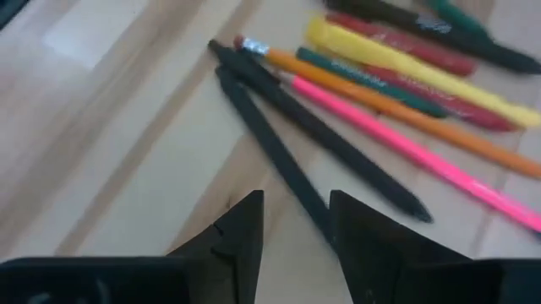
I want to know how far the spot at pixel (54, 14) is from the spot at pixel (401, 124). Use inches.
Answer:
8 in.
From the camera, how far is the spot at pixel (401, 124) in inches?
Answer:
6 in.
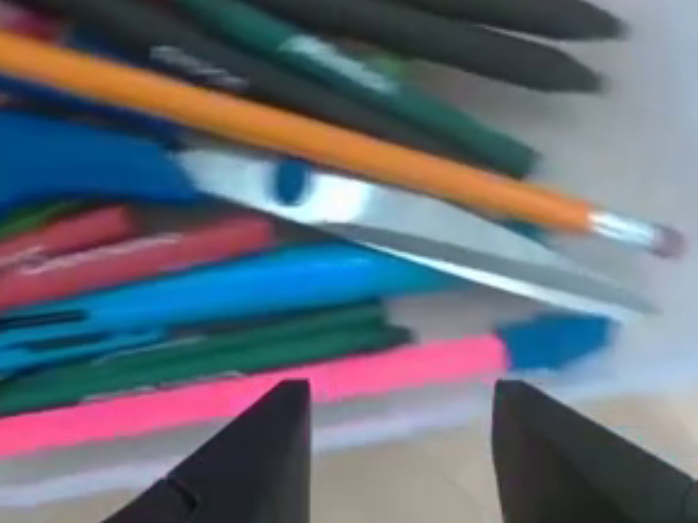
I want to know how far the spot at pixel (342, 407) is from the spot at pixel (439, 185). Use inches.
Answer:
2 in.
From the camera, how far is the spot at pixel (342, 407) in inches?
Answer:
7 in.
